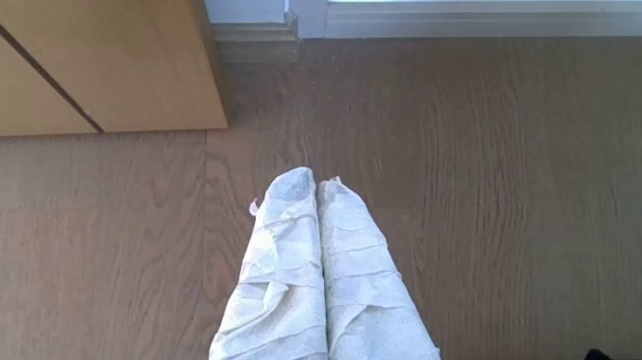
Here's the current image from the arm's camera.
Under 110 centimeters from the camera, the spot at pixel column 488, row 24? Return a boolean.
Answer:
True
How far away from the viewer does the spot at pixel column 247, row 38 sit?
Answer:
Around 70.2 centimeters
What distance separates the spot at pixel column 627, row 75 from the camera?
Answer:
Around 78.2 centimeters
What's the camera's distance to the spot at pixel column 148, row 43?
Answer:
Around 48.4 centimeters
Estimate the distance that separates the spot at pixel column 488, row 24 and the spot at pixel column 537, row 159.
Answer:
Around 18.0 centimeters
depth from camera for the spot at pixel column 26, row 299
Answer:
Around 64.0 centimeters
